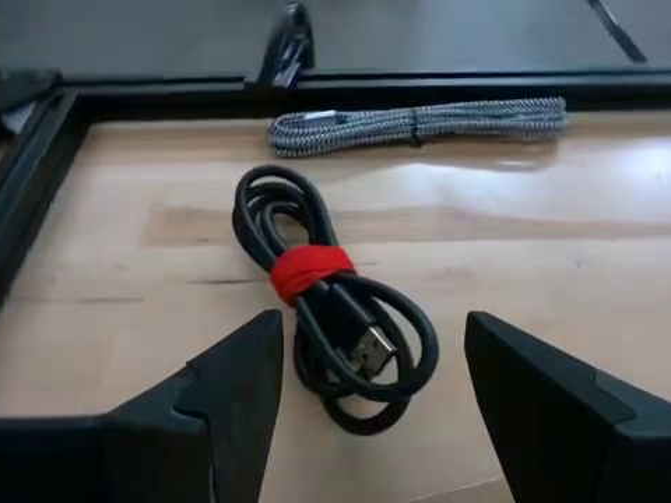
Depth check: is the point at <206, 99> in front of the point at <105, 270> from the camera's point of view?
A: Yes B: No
B: No

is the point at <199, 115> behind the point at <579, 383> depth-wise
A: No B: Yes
B: Yes

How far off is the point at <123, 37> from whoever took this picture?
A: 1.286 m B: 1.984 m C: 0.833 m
B: 1.984 m

